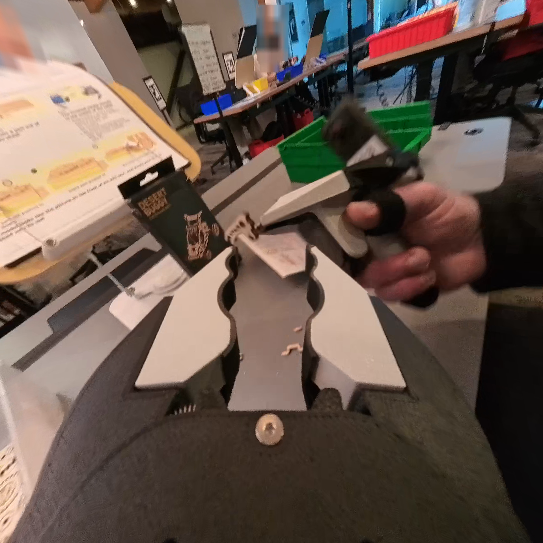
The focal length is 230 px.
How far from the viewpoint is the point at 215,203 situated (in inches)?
27.51

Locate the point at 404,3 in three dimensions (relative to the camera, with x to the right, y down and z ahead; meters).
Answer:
(2.662, -5.344, 4.548)

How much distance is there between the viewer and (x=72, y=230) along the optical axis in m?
0.286

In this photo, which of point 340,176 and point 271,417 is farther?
point 340,176

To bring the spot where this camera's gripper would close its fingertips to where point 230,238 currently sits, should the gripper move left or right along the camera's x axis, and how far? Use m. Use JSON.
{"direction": "left", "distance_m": 0.028}

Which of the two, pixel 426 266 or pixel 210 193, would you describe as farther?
pixel 210 193

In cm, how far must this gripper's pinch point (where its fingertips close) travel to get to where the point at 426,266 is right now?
11.7

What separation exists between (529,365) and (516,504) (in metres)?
0.112

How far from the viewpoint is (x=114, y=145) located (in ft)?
1.195

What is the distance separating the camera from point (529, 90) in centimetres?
221.1

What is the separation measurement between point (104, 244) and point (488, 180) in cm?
295.1

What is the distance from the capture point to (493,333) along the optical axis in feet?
0.765

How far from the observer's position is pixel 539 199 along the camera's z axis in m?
0.163

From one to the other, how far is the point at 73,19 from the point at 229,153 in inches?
115.41

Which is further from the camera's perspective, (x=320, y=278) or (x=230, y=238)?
(x=230, y=238)

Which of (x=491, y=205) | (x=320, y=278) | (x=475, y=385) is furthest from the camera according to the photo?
(x=475, y=385)

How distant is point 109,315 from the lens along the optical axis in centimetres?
43.9

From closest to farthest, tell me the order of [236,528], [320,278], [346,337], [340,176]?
1. [236,528]
2. [346,337]
3. [320,278]
4. [340,176]

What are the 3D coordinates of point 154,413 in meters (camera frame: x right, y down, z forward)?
(-0.029, 0.035, 0.055)

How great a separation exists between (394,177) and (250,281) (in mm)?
272

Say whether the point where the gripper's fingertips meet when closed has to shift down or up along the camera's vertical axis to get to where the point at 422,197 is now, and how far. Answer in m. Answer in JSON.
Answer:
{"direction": "up", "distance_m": 0.036}

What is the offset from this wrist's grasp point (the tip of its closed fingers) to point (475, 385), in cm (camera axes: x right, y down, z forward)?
(18.3, 11.7, 5.3)

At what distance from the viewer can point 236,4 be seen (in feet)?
16.159

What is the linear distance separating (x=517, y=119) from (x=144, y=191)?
2706 mm

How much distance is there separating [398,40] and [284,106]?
6.389ft

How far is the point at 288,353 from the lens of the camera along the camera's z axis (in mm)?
276

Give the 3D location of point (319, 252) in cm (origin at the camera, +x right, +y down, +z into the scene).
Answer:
(2.5, -1.0, 12.1)
